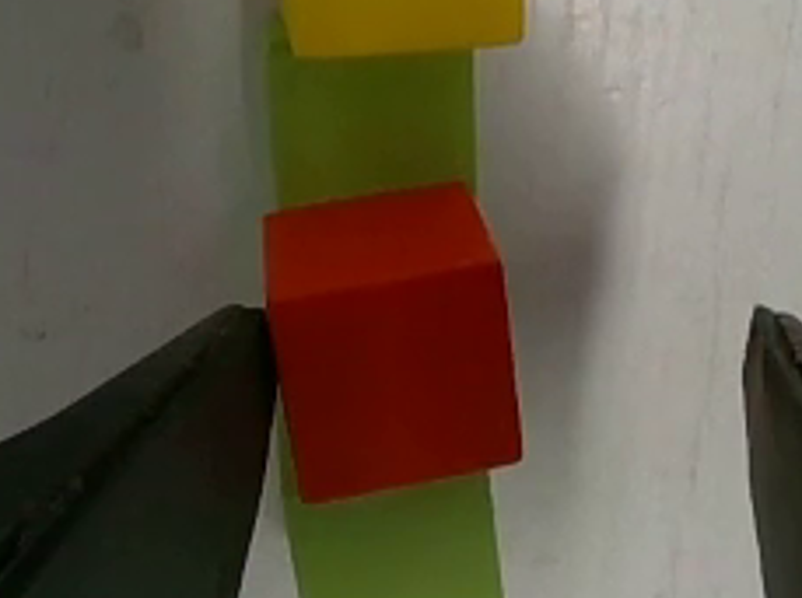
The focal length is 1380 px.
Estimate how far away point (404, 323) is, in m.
0.145
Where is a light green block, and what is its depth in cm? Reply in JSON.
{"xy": [358, 124], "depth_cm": 15.9}
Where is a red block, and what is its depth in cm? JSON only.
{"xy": [390, 309], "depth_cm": 14.4}
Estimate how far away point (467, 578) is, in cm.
17.2
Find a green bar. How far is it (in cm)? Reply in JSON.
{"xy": [397, 568], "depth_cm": 16.9}
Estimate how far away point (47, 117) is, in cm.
16.5
